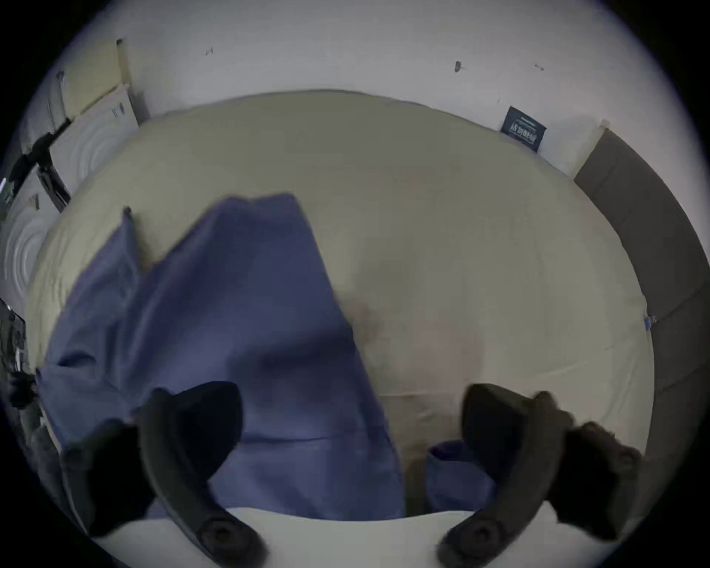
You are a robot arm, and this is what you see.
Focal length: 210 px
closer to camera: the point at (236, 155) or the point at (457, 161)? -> the point at (236, 155)
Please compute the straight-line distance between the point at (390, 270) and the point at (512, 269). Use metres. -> 0.122 m
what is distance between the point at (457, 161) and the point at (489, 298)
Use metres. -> 0.209 m
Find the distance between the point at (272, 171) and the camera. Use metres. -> 0.191 m
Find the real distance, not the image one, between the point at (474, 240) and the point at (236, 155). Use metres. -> 0.292 m
